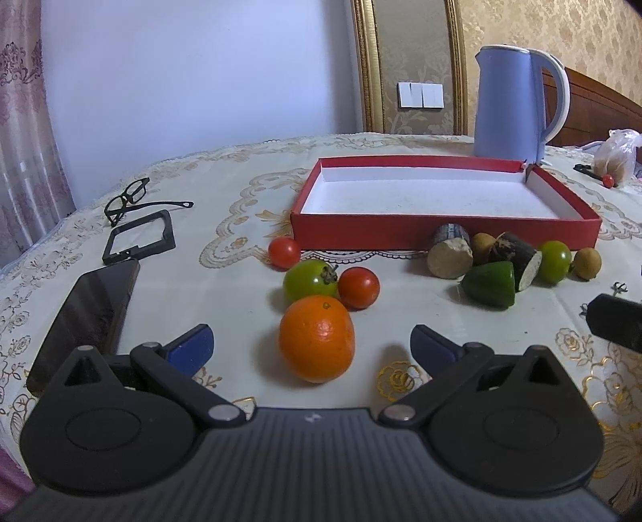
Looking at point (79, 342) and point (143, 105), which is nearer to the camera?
point (79, 342)

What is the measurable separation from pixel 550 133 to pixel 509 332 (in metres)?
0.468

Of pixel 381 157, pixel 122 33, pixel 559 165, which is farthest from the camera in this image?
pixel 122 33

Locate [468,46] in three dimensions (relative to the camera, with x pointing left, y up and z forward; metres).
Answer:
(-0.606, 0.811, 0.843)

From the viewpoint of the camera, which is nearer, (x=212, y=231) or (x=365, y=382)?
(x=365, y=382)

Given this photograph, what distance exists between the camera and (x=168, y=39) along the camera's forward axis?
2.515 feet

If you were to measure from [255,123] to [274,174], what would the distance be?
0.621 meters

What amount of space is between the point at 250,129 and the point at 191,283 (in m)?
0.893

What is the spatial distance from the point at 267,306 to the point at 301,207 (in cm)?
11.0

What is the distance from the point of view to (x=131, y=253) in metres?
0.284

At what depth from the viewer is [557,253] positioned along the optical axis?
174mm

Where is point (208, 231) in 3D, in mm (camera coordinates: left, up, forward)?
(118, 25, 322)

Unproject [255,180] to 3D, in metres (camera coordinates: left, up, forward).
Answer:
(0.091, 0.117, 0.460)

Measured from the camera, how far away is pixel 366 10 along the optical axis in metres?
0.722

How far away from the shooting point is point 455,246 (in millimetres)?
196

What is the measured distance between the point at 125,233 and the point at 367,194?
1.072ft

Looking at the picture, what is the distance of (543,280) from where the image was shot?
0.188m

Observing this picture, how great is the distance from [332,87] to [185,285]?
96.1cm

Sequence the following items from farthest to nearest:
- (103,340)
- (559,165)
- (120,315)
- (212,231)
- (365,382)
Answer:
(559,165) → (212,231) → (120,315) → (103,340) → (365,382)

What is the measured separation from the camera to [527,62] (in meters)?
0.345

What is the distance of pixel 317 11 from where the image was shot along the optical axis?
79.3 cm

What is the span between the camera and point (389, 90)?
0.886m

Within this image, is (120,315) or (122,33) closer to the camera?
(120,315)
